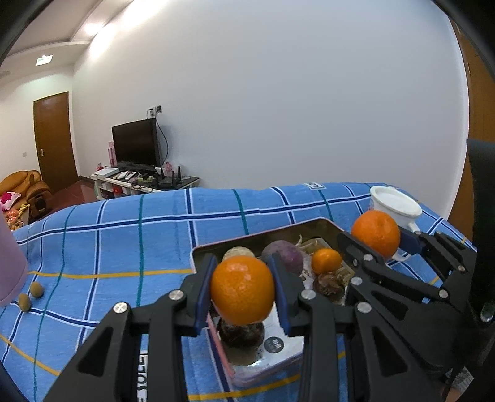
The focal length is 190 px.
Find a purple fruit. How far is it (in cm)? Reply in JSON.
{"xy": [293, 258], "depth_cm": 19.4}
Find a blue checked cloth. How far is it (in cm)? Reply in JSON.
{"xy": [93, 256], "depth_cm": 21.4}
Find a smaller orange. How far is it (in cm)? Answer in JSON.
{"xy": [327, 260], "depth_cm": 21.1}
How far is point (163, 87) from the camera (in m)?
1.30
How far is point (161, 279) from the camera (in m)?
0.21
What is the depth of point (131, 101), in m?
1.50
